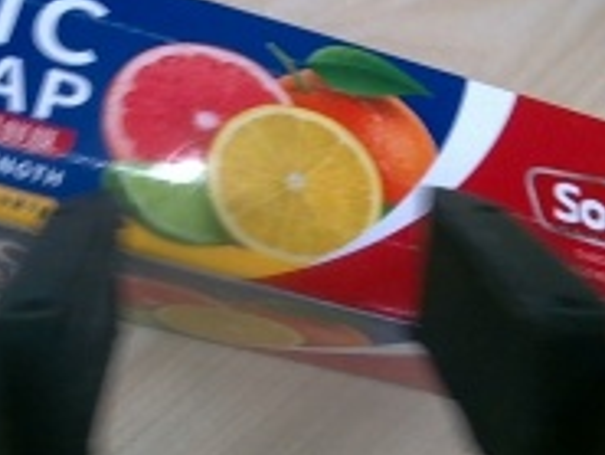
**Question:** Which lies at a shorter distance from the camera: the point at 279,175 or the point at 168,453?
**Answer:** the point at 279,175

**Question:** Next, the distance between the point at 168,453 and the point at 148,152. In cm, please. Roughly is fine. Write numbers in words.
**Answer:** seven centimetres

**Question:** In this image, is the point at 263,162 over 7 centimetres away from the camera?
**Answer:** yes

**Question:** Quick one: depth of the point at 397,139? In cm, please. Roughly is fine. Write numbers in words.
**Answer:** thirteen centimetres

